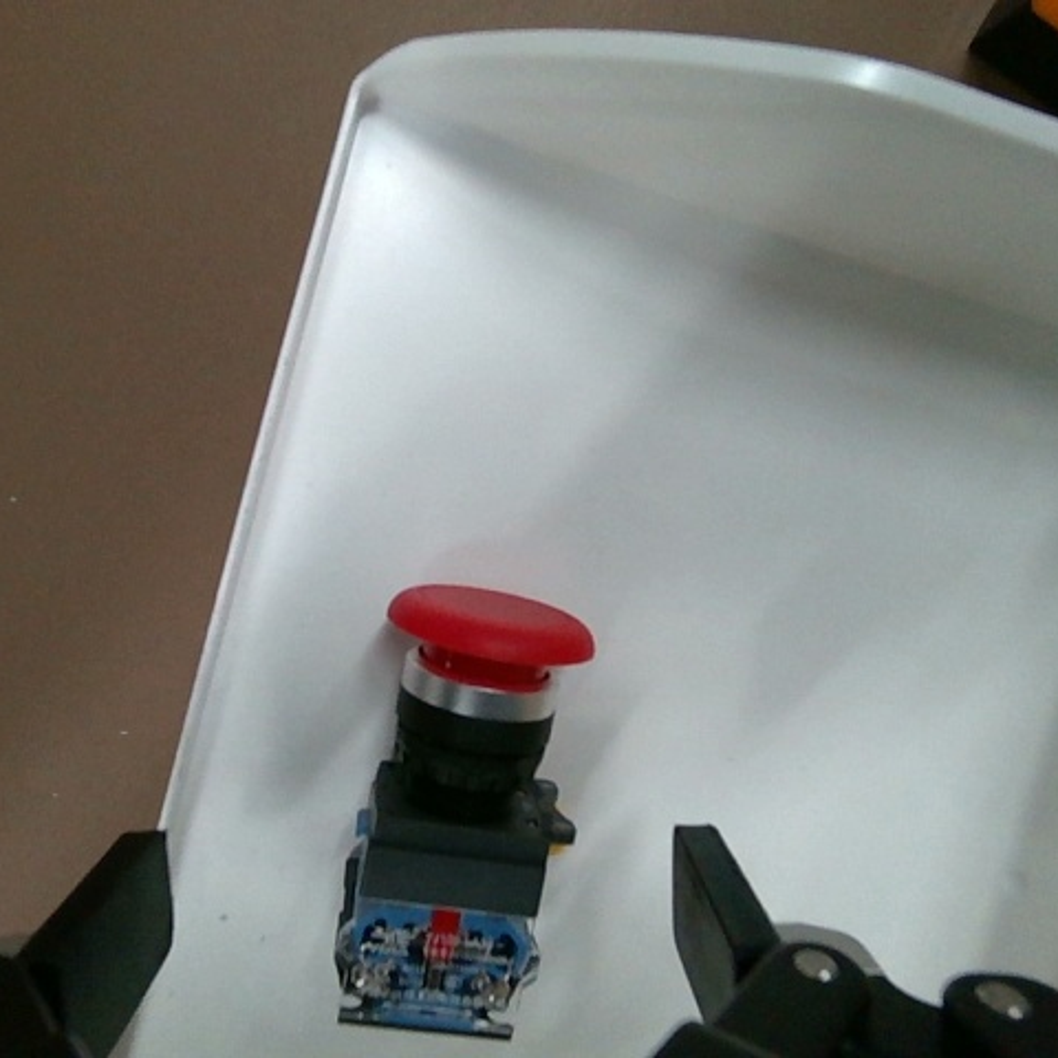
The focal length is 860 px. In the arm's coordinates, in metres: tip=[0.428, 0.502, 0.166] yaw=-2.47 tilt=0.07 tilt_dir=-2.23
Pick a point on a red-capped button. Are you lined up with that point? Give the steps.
Red-capped button: at (466, 750)
Spot straight below the gripper: (420, 842)
Error right in the image: about 0.009 m
Error up in the image: about 0.022 m
Image right, in the arm's axes = (cos(yaw), sin(yaw)) = (cos(-2.47), sin(-2.47)) = (-0.783, -0.622)
Image up, in the arm's axes = (-sin(yaw), cos(yaw)) = (0.622, -0.783)
Move = error right * image right + error up * image up = 0.009 * (-0.783, -0.622) + 0.022 * (0.622, -0.783) = (0.007, -0.023) m
Goal = tip + move = (0.428, 0.502) + (0.007, -0.023) = (0.435, 0.479) m
Length of the move = sqrt(0.007^2 + (-0.023)^2) = 0.024 m
Lined up (within 0.02 m)? 0.024 >= 0.02, so no
